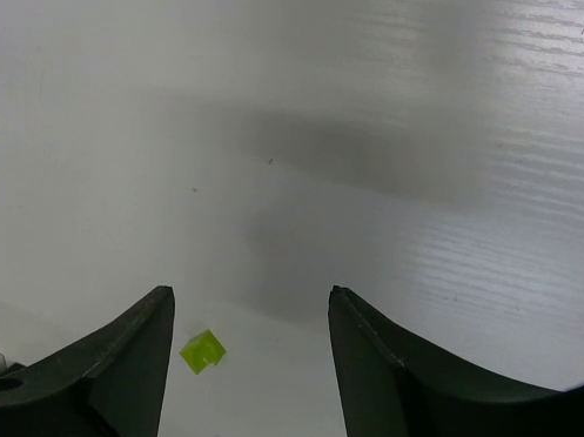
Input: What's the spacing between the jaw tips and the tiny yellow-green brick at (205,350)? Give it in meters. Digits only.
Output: 0.107
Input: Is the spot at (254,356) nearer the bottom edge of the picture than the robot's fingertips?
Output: yes
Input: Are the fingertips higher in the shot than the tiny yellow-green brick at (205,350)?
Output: yes
